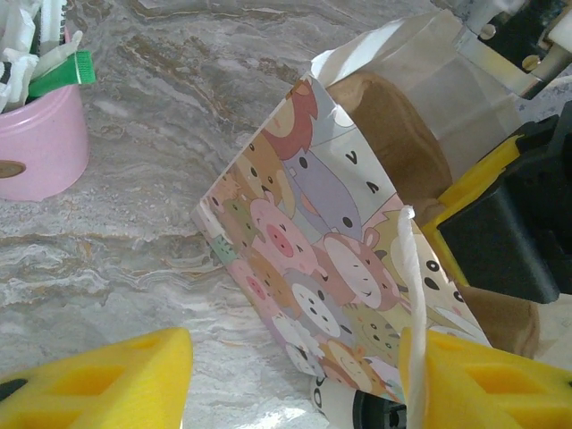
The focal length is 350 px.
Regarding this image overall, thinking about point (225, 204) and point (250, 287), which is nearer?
point (225, 204)

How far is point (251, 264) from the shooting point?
32.2 cm

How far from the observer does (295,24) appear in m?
0.51

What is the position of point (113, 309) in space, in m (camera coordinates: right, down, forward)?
(-0.165, 0.088, 0.325)

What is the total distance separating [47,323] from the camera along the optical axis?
300 mm

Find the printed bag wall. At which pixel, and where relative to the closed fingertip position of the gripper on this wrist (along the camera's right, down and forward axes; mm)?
(313,268), offset (14, 0, 139)

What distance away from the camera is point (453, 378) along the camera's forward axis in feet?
0.21

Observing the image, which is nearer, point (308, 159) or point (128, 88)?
point (308, 159)

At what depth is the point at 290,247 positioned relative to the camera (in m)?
0.24

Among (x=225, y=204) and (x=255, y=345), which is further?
(x=255, y=345)

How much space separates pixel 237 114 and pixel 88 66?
10.80 inches

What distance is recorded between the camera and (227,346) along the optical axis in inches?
14.23

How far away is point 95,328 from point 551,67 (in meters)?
0.37

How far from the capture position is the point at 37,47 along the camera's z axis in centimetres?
19.9

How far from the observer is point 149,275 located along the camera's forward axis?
1.132 feet

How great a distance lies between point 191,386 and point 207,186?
206 mm

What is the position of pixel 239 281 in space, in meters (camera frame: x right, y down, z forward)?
(-0.054, 0.071, 0.371)

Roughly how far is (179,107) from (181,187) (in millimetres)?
95
